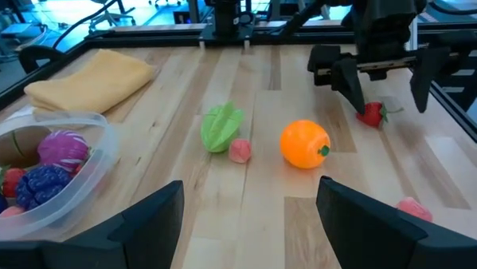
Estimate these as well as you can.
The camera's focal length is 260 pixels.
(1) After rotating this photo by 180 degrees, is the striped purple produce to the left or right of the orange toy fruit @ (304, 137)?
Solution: right
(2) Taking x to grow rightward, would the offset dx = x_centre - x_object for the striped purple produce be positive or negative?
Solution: positive
